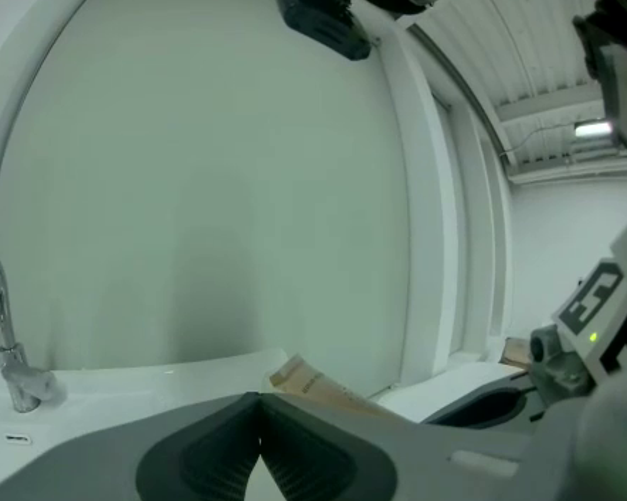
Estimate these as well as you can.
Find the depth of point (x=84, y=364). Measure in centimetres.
26.6cm
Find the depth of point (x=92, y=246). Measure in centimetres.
32.7cm
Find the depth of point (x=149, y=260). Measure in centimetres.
40.7cm
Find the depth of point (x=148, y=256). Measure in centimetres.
40.6cm
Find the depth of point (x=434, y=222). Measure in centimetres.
105.0cm
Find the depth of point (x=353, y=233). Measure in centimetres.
84.1cm
